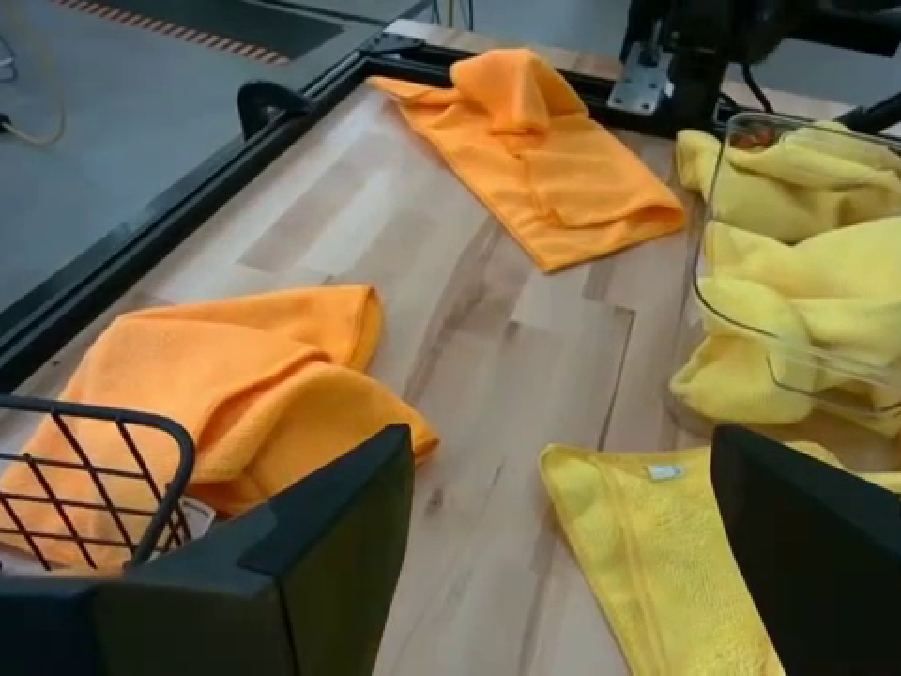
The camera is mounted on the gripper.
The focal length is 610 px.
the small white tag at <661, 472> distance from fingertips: 260 millimetres
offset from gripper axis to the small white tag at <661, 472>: right: 77 millimetres / down: 135 millimetres
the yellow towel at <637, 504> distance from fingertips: 225 millimetres
